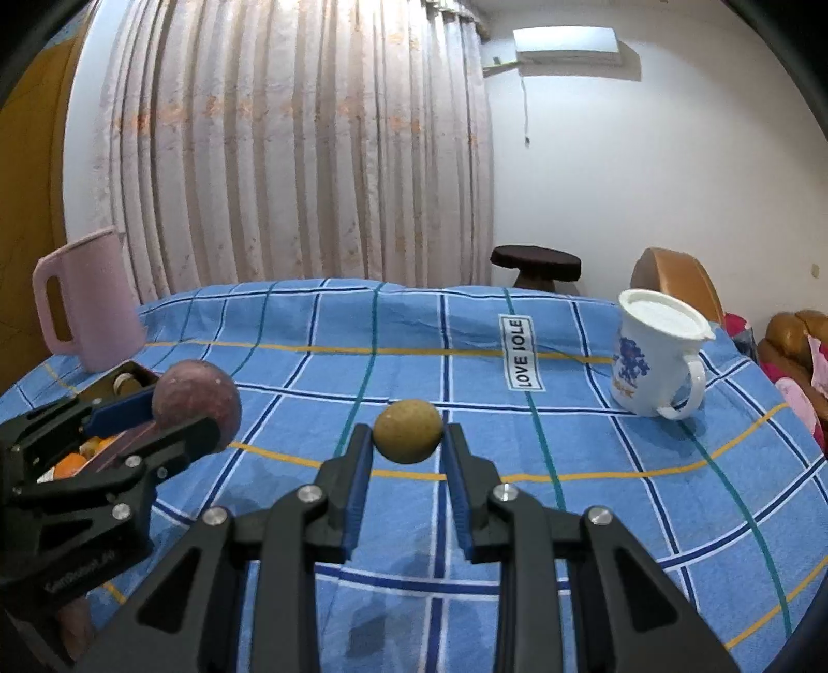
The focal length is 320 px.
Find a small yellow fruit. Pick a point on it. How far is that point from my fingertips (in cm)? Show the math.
Where the fingertips would meet: at (407, 441), depth ≈ 12.9 cm
Small yellow fruit: at (409, 428), depth ≈ 11.2 cm
Forward = object depth - fingertip depth = 11.2 - 12.9 = -1.7 cm
Right of the fingertips ≈ 0.1 cm
Down from the fingertips ≈ -1.0 cm
Straight-line distance = √(forward² + right² + down²) = √((-1.7)² + 0.1² + (-1.0)²) = 2.0 cm
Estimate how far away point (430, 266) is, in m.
2.007
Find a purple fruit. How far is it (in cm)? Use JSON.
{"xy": [194, 389], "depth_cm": 12.4}
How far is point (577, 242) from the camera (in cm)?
204.9
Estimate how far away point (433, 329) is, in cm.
33.4
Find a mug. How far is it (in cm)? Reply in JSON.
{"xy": [662, 333], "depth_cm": 18.8}
